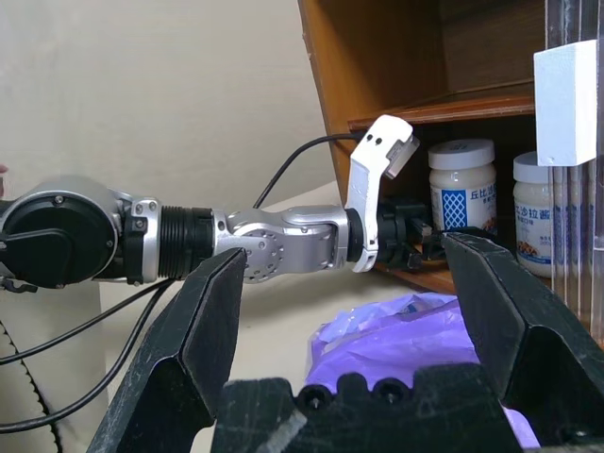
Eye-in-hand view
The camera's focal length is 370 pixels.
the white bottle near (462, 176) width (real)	2 in
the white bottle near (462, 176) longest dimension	3 in
